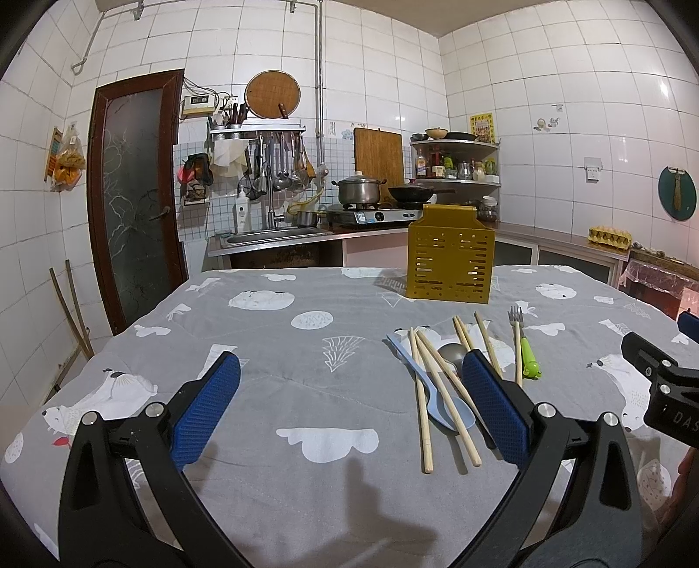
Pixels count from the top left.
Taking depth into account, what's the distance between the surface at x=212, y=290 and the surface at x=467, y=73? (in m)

2.687

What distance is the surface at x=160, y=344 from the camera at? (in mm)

295

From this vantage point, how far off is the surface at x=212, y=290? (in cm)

50.3

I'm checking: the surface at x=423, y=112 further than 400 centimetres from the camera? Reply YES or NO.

NO

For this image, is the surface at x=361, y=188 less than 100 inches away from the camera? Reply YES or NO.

YES

